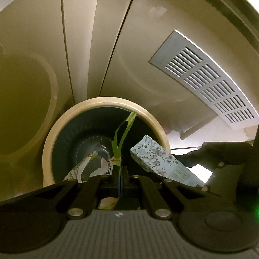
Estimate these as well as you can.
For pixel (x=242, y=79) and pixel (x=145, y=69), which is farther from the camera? pixel (x=145, y=69)
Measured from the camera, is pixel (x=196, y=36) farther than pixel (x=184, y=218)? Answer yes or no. yes
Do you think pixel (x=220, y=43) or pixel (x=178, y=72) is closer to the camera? pixel (x=220, y=43)
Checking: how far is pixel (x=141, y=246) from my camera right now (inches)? approximately 1.5 in
